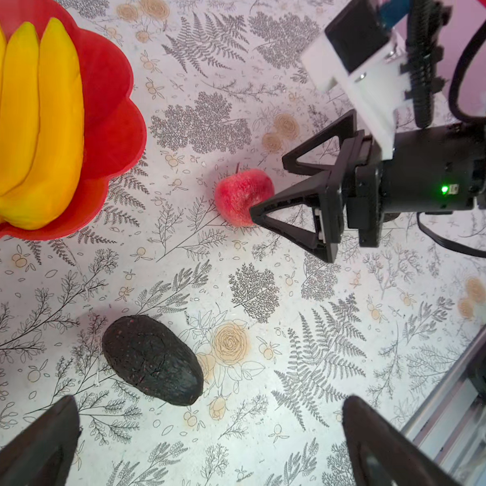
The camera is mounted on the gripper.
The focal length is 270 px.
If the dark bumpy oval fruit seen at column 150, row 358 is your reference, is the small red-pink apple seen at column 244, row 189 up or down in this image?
Up.
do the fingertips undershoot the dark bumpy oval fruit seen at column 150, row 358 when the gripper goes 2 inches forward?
Yep.
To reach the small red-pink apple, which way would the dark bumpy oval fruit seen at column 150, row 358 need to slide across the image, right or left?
Right.
